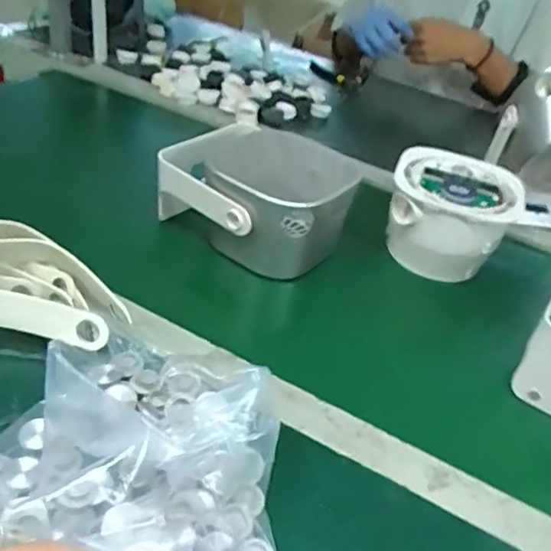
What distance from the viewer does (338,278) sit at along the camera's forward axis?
0.651m

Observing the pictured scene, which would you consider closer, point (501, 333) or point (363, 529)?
point (363, 529)

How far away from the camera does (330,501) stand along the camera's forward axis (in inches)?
15.55

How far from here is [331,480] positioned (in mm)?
408

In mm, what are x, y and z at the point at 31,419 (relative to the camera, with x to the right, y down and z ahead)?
(-172, 102, 404)

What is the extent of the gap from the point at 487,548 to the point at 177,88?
81.6 centimetres

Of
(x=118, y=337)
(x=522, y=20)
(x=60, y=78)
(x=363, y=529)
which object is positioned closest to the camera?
(x=363, y=529)

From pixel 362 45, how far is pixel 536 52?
325 millimetres

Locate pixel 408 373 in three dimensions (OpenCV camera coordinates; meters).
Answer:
(0.168, 0.123, 0.724)

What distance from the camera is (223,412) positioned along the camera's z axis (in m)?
0.355

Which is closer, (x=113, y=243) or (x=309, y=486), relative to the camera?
(x=309, y=486)

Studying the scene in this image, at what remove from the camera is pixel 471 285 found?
694mm

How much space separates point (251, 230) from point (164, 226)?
146 millimetres

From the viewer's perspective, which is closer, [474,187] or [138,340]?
[138,340]

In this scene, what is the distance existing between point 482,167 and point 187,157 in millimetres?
342

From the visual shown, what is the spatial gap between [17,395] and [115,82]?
0.710 meters

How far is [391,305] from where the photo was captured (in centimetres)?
68.9

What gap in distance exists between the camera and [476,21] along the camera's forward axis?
112.0 centimetres

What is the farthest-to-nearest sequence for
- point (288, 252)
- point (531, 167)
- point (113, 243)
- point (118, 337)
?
1. point (113, 243)
2. point (531, 167)
3. point (288, 252)
4. point (118, 337)

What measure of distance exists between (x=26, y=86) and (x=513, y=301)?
790 mm

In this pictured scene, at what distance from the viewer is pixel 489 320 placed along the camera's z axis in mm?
702

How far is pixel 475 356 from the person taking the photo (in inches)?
28.15

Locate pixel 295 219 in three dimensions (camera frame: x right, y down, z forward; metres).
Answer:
(0.023, -0.067, 0.682)
